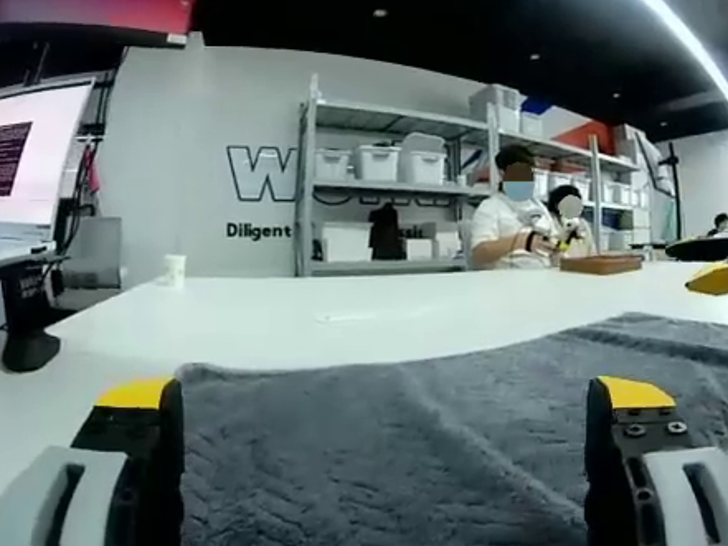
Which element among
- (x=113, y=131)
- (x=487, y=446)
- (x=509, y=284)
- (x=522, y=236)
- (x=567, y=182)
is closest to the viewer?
(x=487, y=446)

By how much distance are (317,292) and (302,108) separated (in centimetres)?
240.9

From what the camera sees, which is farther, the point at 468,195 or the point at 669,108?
the point at 669,108

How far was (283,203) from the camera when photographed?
112.25 inches

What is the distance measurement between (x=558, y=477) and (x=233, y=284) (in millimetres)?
992

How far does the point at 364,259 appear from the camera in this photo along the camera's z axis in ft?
8.60

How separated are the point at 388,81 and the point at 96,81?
3049mm

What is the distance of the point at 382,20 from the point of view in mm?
2414

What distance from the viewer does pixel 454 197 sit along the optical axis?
3159 mm

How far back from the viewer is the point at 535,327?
522 millimetres

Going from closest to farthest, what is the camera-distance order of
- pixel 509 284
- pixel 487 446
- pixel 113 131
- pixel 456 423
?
pixel 487 446, pixel 456 423, pixel 509 284, pixel 113 131

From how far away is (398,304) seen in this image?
772 mm

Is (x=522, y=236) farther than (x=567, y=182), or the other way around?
(x=567, y=182)

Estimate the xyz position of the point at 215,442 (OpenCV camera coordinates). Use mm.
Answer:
(-105, 124, 214)

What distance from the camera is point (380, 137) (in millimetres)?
2994

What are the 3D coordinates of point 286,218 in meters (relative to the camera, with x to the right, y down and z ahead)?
(-0.653, -0.447, 2.877)

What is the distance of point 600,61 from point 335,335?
4.12 m

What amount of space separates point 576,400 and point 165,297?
81.8 centimetres

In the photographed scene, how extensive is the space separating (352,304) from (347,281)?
36.9 cm

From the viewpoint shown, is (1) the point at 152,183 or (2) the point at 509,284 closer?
(2) the point at 509,284

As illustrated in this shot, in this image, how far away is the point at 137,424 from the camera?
7.6 centimetres

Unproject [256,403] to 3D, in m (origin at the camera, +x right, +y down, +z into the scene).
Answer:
(-0.093, 0.115, 0.282)

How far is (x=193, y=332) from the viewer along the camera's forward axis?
1.620 ft
